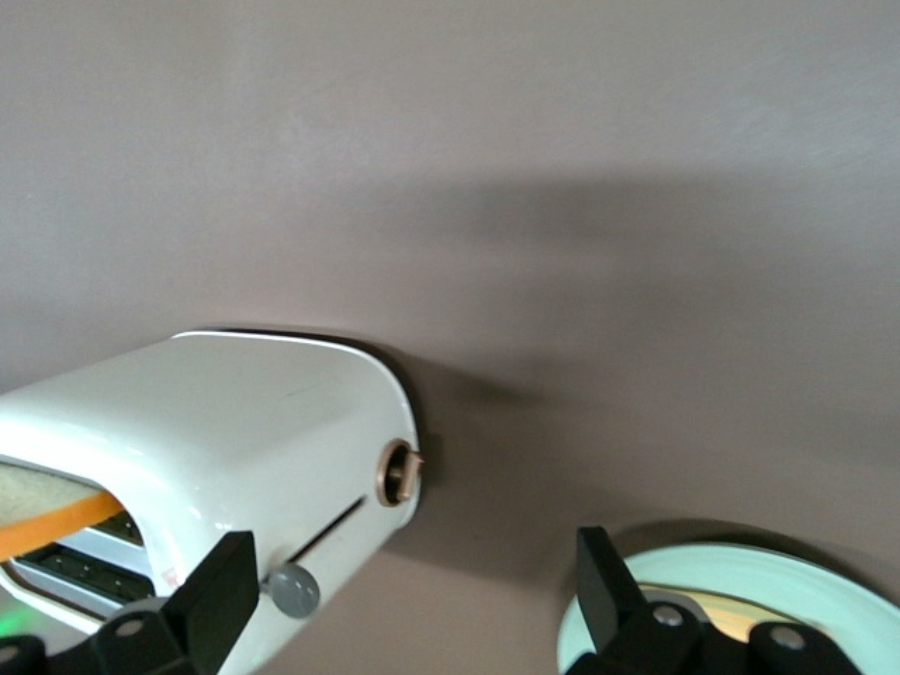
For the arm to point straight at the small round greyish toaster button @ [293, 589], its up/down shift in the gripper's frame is 5.9 centimeters down.
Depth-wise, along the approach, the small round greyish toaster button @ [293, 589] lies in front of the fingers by 6.0 centimeters.
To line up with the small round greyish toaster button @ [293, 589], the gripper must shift left.
